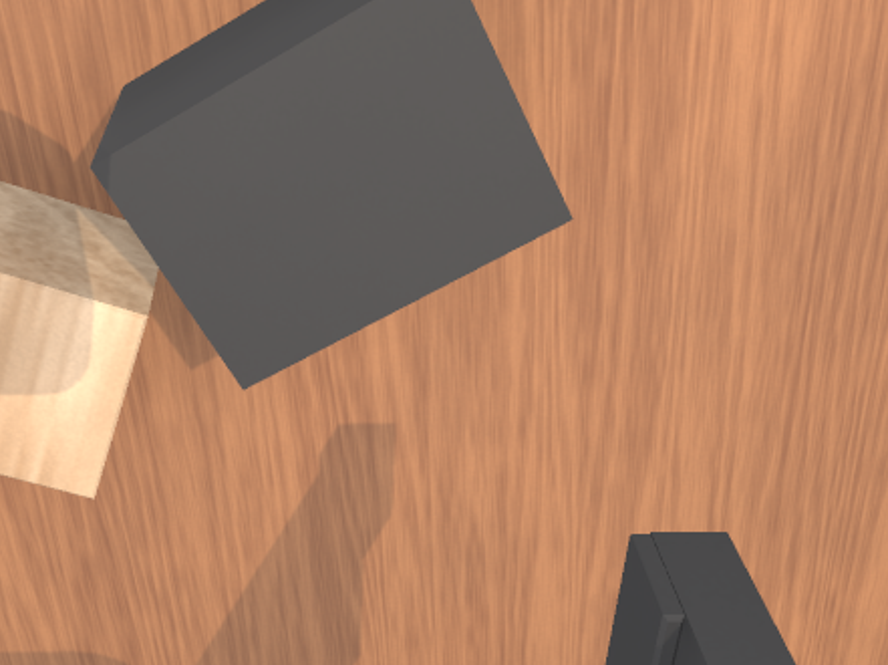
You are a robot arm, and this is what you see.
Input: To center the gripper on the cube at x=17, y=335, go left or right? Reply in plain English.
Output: Measured against the claw, the cube at x=17, y=335 lies left.
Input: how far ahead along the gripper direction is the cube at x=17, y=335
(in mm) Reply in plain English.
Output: The fingertips would come level with the cube at x=17, y=335 after a forward move of 68 millimeters.
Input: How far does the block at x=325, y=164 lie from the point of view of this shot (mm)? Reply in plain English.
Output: Relative to the camera, the block at x=325, y=164 sits at a depth of 168 millimeters.
